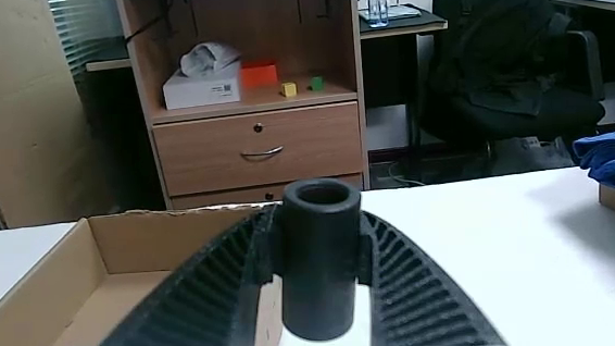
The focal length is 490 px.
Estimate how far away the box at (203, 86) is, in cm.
98.6
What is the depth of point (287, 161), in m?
1.012
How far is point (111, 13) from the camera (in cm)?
133.2
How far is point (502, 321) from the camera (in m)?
0.276
